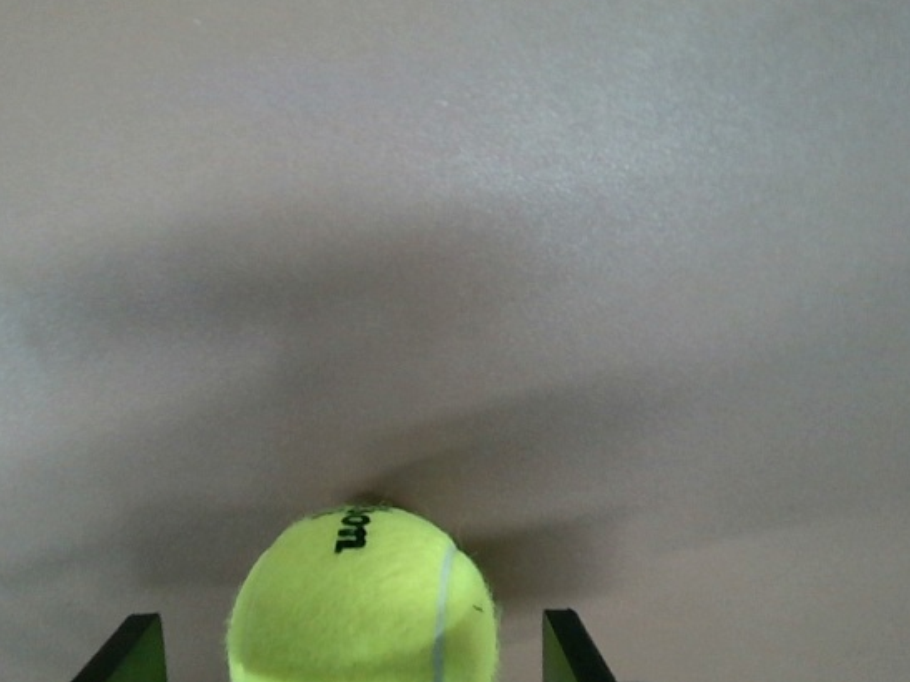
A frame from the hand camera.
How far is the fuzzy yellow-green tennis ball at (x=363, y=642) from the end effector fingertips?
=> about 0.8 inches
